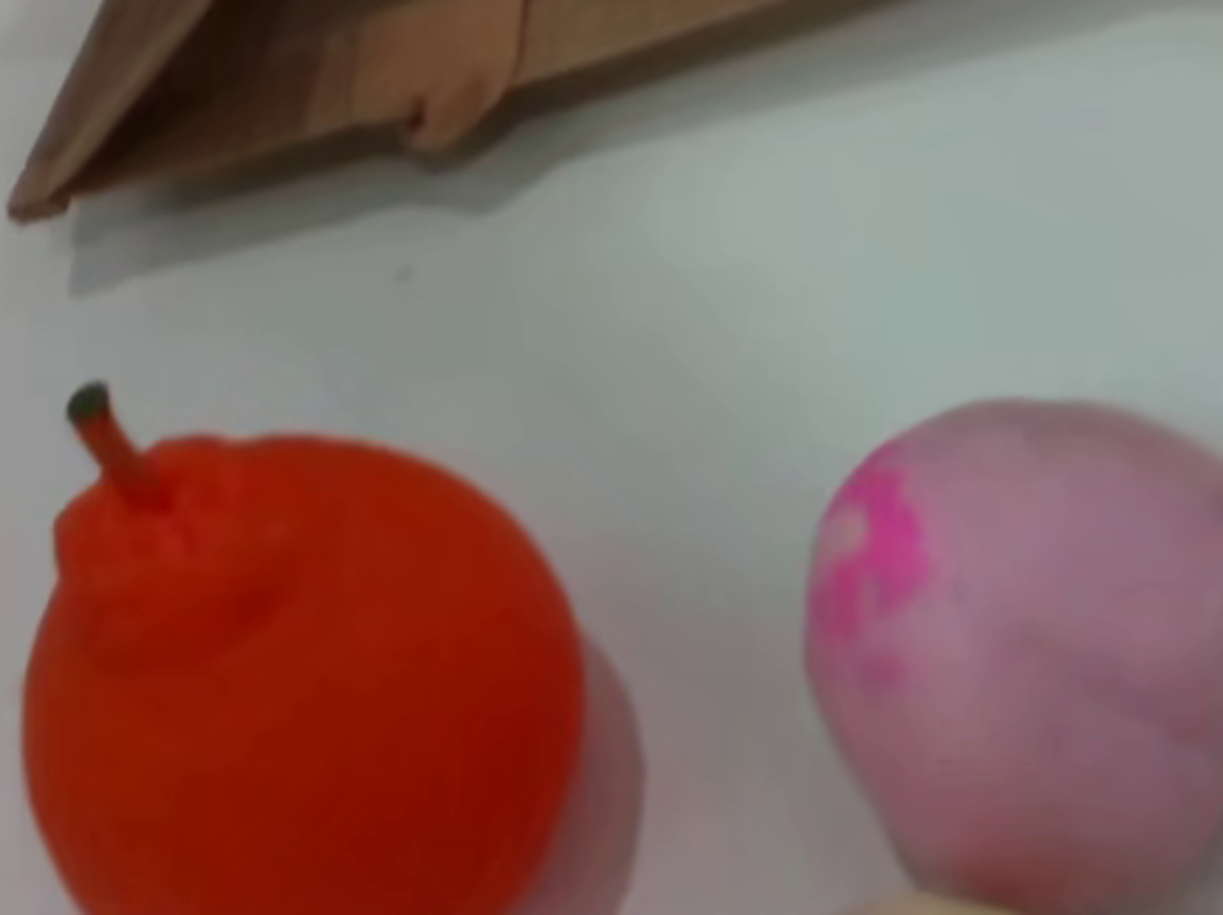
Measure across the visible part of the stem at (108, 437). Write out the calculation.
Actual size ≈ 1.9 cm
Edges: (80, 391), (152, 510)
Apparent size = sqrt((152 - 80)^2 + (510 - 391)^2) = 139 px
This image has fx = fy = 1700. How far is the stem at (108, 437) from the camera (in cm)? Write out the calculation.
Distance from the camera = focal length * actual size / apparent size = 1700 * 1.9 / 139 = 23.2 cm
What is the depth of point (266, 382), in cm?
33.2
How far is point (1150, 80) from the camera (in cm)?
29.7
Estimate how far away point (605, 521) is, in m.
0.290
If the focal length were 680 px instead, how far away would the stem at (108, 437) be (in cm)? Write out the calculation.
Distance from the camera = focal length * actual size / apparent size = 680 * 1.9 / 139 = 9.3 cm
